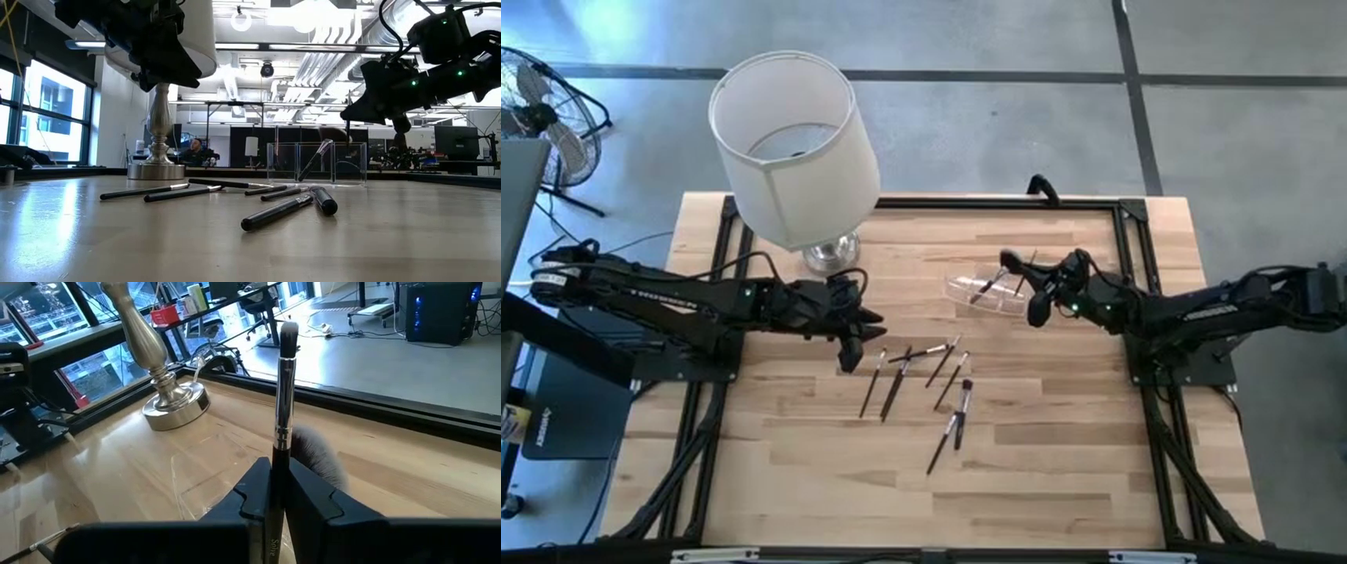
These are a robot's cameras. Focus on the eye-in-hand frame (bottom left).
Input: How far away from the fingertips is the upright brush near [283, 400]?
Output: 3.7 centimetres
